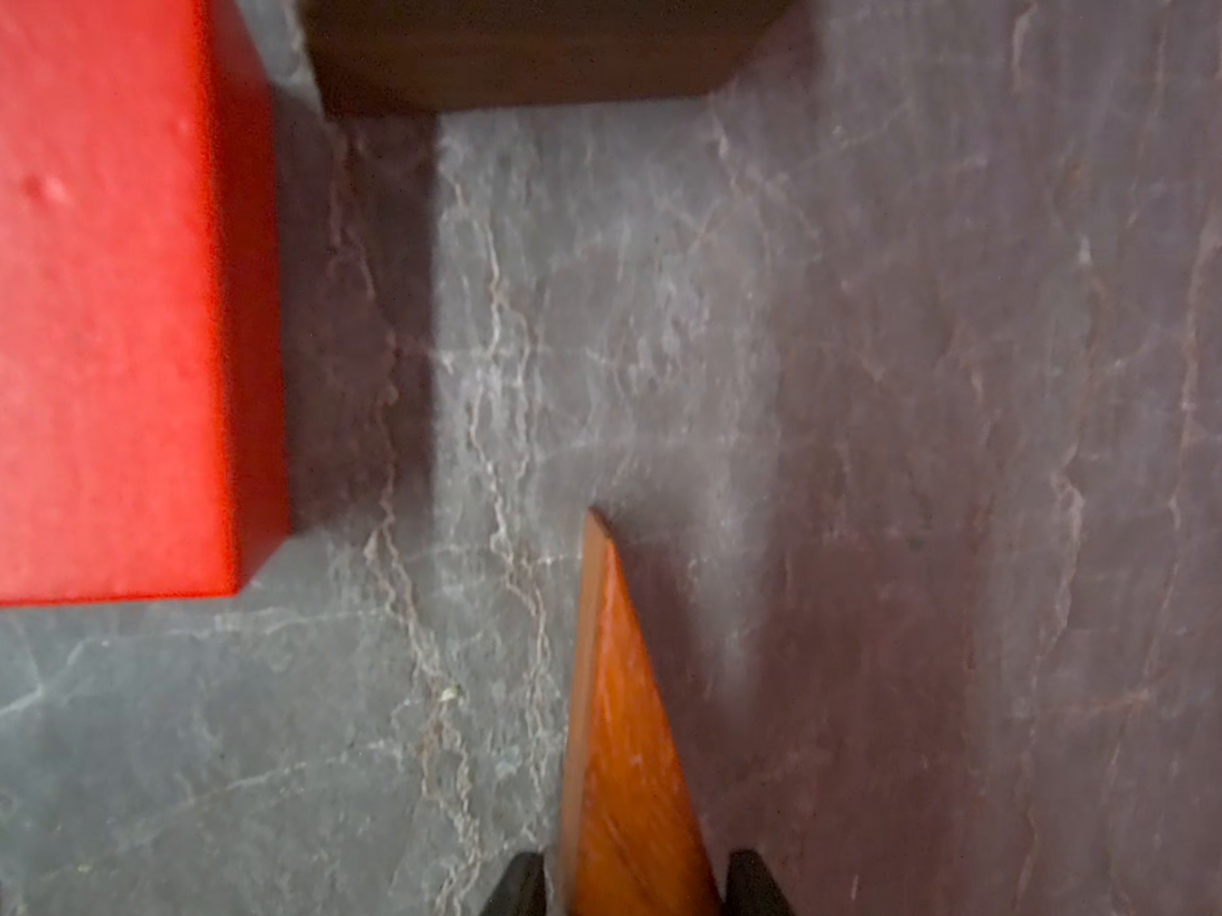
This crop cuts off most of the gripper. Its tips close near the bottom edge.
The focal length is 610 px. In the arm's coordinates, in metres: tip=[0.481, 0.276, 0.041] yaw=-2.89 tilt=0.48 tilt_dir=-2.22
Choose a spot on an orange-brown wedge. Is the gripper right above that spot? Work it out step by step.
Orange-brown wedge: at (638, 874)
Going straight down, the gripper lands at: (622, 880)
Offset right in the picture ≈ -0.002 m
Offset up in the picture ≈ 0.010 m
Picture right, in the arm's axes = (cos(yaw), sin(yaw)) = (cos(-2.89), sin(-2.89)) = (-0.969, -0.249)
Picture up, in the arm's axes = (-sin(yaw), cos(yaw)) = (0.249, -0.969)
Move = offset right * picture right + offset up * picture up = -0.002 * (-0.969, -0.249) + 0.010 * (0.249, -0.969) = (0.004, -0.009) m
Target = tip + move = (0.481, 0.276) + (0.004, -0.009) = (0.485, 0.267) m
Distance to move = sqrt(0.004^2 + (-0.009)^2) = 0.010 m
Lined up (within 0.02 m)? 0.010 < 0.02, so yes
